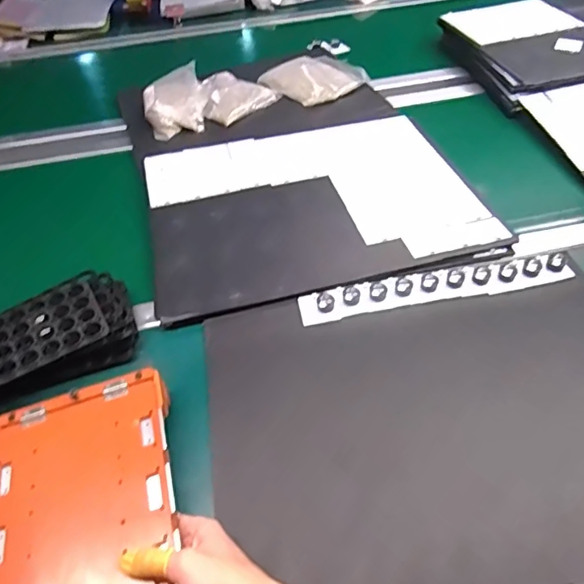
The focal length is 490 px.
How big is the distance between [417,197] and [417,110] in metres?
0.271

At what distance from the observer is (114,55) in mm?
1310

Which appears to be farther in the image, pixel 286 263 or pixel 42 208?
pixel 42 208

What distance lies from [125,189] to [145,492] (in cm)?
71.3

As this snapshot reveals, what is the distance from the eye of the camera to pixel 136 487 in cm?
43.6

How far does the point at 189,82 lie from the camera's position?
953 millimetres

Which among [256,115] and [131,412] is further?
[256,115]

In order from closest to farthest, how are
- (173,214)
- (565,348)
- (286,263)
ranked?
(565,348)
(286,263)
(173,214)

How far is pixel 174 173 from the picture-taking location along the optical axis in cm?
79.9

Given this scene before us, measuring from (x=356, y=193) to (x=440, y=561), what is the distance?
1.681ft

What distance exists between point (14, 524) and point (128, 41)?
1.255m

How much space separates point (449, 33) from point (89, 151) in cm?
78.6

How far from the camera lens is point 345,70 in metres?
1.023

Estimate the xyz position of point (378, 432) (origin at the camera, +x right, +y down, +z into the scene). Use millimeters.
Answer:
(85, 139, 484)

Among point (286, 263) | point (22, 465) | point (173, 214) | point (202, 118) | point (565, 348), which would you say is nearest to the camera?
point (22, 465)

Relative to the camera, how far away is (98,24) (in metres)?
1.304

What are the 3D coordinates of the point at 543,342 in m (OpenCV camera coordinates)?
(0.285, 0.057, 0.557)

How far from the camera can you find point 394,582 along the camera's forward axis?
410 mm

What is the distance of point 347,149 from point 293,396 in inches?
18.46

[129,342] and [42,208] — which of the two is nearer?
[129,342]

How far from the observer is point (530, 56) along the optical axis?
3.036 feet

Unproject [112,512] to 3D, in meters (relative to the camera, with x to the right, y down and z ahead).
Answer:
(-0.155, 0.190, 0.423)

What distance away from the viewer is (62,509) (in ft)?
1.412
